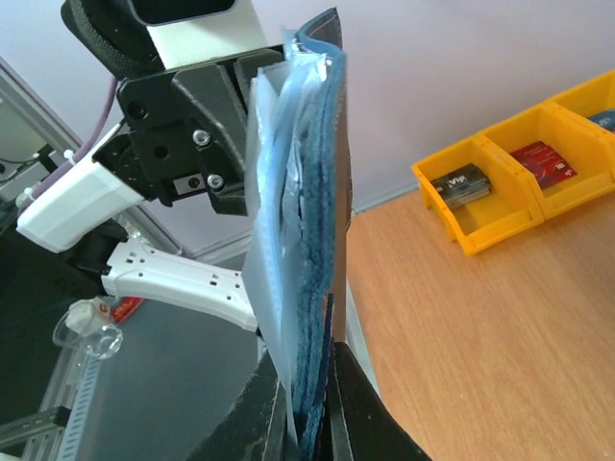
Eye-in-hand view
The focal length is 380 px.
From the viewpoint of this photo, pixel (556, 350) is 17.5 inches away.
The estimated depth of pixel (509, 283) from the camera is 20.4 inches.
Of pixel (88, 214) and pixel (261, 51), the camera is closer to pixel (261, 51).
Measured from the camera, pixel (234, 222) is 31.4 inches away.
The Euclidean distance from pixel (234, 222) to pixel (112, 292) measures 14.5 inches.
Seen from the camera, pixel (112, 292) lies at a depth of 17.7 inches.
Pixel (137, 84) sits 6.2 inches from the camera.
